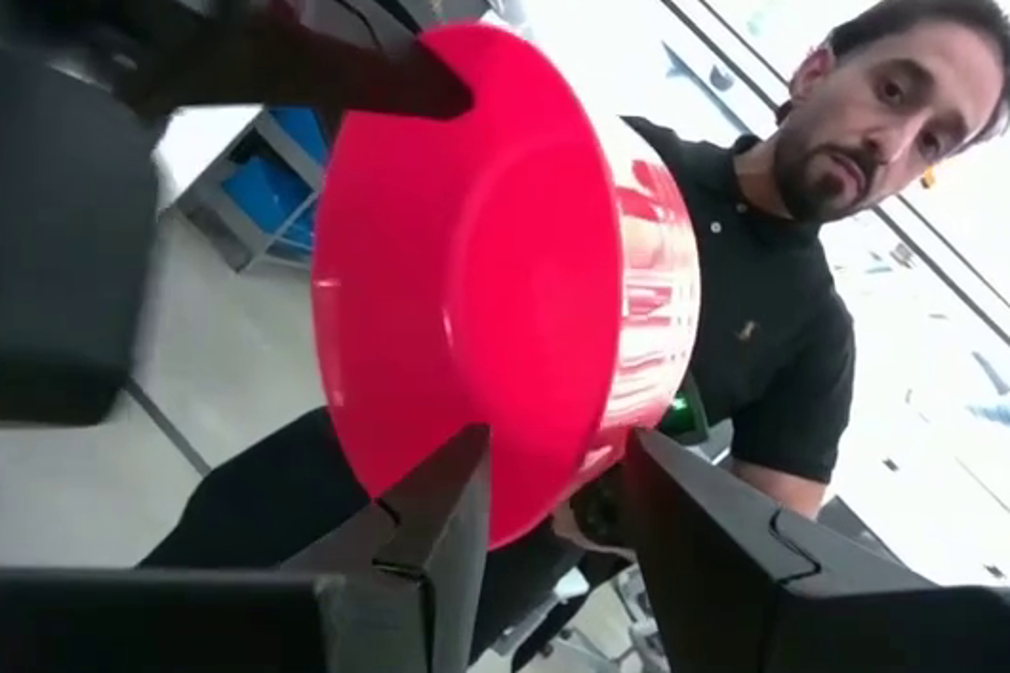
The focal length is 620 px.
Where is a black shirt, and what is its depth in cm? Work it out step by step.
Position in the image: (770, 368)
Edges: (721, 148), (804, 477)
Span in pixels = sqrt((804 - 721)^2 + (477 - 148)^2) = 339 px
Physical span ≈ 41.3 cm
Distance from the camera = focal length * physical span / span in pixels = 620 * 41.3 / 339 = 75.5 cm
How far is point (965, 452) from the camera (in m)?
4.143
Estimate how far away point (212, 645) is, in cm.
3.6
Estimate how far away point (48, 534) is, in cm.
148.0
